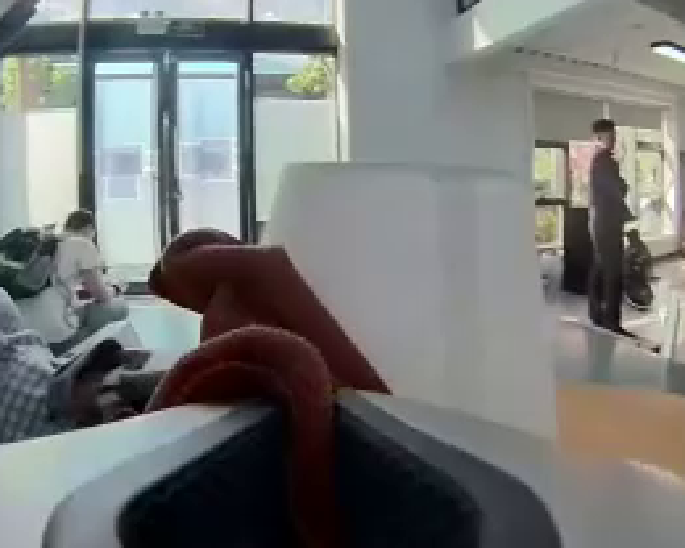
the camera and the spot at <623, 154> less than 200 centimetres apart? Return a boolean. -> false
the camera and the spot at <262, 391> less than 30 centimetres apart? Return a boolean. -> true
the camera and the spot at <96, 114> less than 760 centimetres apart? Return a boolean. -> true
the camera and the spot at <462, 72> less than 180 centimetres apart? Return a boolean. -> false
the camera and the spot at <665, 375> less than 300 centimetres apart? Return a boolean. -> true
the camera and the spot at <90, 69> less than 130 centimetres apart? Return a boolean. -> false
